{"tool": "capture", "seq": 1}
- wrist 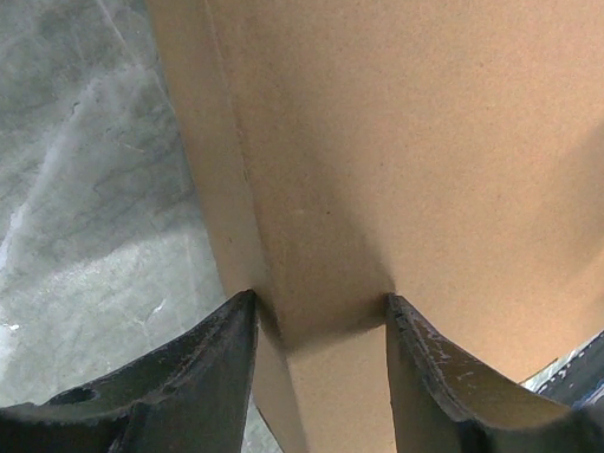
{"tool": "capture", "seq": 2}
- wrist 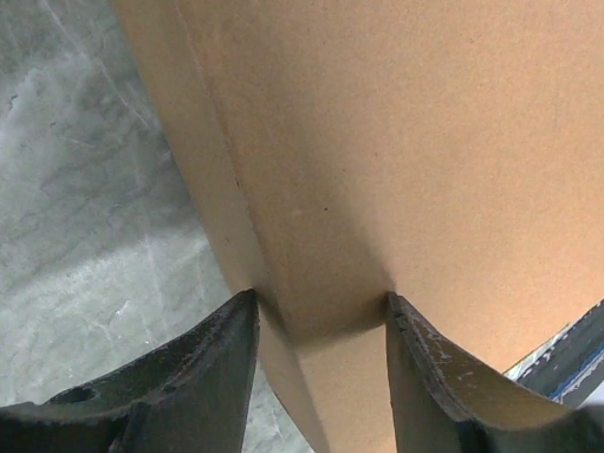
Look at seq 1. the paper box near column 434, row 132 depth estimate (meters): 0.133
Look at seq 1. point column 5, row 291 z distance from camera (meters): 0.155
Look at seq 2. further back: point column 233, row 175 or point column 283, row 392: point column 283, row 392
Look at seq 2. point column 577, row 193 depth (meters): 0.176
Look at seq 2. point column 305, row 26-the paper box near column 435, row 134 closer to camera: point column 305, row 26
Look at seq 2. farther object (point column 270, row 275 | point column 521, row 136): point column 521, row 136
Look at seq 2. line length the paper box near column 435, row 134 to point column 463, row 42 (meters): 0.023
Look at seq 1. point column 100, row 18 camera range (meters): 0.141
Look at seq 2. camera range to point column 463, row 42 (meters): 0.124
